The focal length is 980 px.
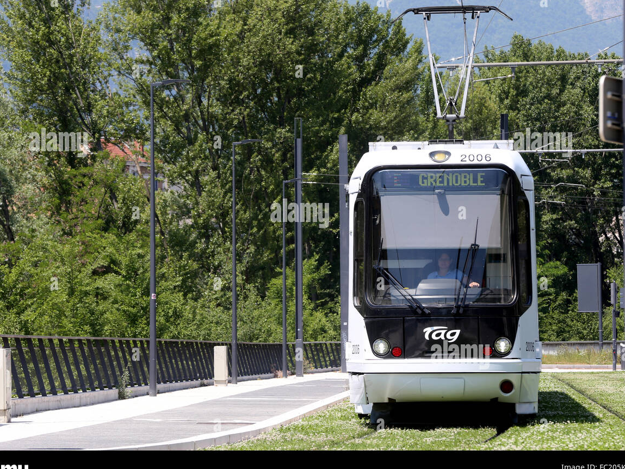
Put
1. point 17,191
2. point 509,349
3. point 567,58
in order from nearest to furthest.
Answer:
point 509,349 < point 17,191 < point 567,58

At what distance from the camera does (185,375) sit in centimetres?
3120

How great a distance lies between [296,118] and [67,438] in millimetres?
42686

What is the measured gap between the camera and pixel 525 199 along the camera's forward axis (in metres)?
13.0

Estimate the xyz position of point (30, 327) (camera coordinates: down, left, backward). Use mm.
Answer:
(3065, 9329, -32274)

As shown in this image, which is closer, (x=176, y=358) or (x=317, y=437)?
(x=317, y=437)

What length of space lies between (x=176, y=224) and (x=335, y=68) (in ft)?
43.5

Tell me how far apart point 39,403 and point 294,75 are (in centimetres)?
3946

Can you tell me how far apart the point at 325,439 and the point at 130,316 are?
2555 cm

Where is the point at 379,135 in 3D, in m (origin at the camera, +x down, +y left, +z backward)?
(-5.97, -4.06, -59.05)

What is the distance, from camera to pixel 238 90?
55706mm

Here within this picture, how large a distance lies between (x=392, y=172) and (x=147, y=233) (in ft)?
133

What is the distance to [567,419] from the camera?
43.3 ft

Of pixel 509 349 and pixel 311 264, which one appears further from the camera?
pixel 311 264

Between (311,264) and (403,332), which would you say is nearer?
(403,332)

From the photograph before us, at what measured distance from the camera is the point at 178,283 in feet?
142

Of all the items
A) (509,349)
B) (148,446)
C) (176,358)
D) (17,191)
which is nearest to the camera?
(148,446)

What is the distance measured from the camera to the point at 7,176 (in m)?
51.0

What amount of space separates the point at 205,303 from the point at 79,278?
46.7ft

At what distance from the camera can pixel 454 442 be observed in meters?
10.7

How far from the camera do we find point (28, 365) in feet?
59.9

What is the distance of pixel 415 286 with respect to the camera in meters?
12.7
